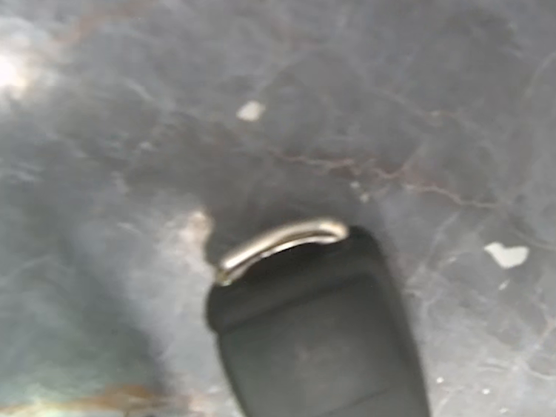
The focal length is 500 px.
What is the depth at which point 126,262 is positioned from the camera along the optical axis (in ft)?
0.299

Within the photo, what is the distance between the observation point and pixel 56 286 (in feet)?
0.300

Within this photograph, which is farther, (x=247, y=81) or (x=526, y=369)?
(x=526, y=369)

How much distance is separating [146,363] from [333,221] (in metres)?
0.044

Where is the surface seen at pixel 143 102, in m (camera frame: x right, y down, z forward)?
(-0.019, -0.015, 0.077)

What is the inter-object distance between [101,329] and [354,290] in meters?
0.046

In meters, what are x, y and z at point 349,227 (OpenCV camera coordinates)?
(0.013, 0.003, 0.085)

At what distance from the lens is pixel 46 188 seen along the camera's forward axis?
0.082 m

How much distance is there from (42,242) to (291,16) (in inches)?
2.03

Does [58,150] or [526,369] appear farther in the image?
[526,369]

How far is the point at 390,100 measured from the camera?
0.268 feet

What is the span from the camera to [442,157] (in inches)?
3.50

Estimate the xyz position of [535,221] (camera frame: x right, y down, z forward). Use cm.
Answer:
(5.6, 0.3, 10.1)

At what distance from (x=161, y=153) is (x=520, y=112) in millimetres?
64

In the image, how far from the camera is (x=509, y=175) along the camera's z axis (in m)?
0.093

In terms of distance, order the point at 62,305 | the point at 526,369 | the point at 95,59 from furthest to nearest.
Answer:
the point at 526,369 → the point at 62,305 → the point at 95,59

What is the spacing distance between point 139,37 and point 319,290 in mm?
44

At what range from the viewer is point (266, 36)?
7.4 centimetres

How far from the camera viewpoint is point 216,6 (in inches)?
2.79

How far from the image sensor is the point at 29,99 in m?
0.075

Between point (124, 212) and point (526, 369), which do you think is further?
point (526, 369)

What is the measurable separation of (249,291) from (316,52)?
37mm

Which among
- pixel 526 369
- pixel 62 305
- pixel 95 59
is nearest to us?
pixel 95 59
